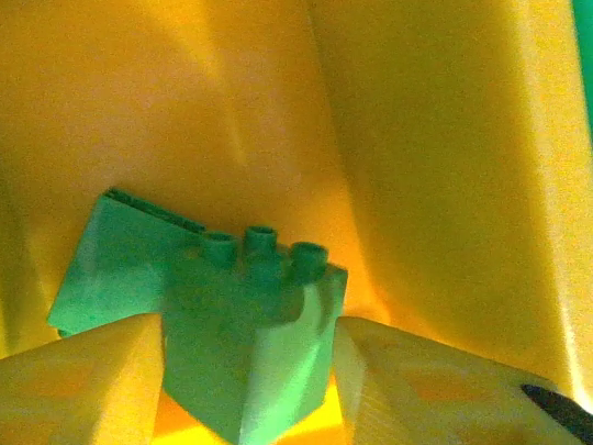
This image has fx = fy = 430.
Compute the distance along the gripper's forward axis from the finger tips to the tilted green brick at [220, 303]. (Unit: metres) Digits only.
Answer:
0.006
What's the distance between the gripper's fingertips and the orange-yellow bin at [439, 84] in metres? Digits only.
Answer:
0.064
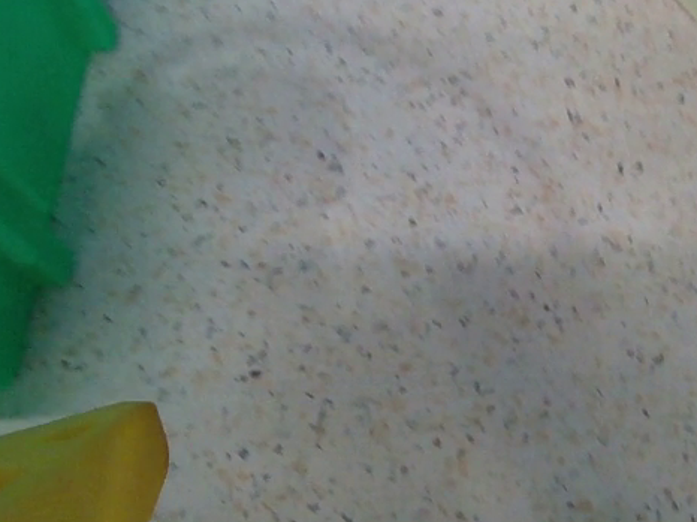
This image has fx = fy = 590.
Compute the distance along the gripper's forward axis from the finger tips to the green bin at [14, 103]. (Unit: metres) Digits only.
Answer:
0.085
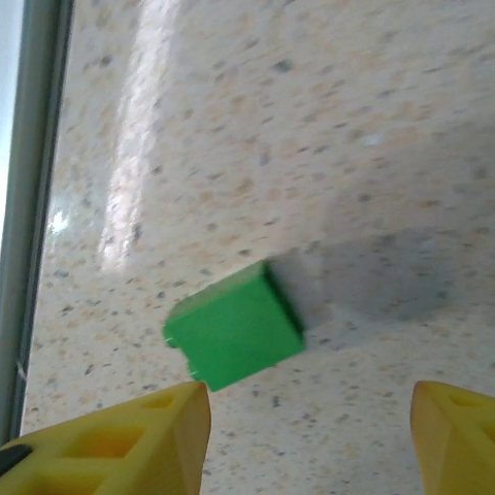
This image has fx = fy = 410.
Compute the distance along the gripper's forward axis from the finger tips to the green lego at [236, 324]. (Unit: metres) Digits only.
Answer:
0.042
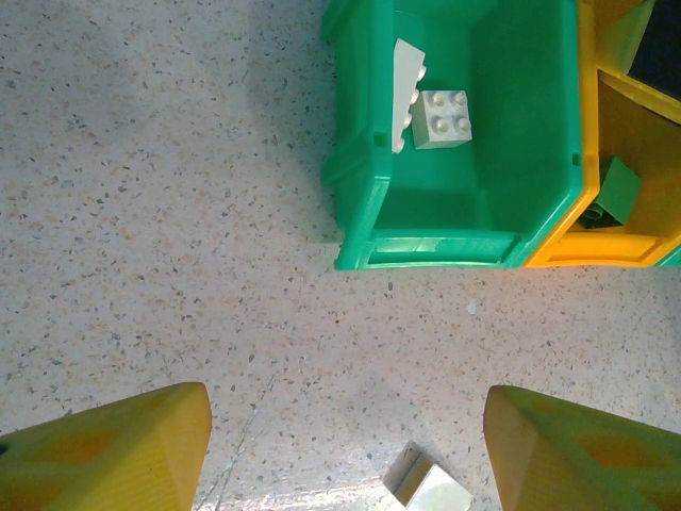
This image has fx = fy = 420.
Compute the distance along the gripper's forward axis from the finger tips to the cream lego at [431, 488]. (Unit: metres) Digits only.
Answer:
0.092
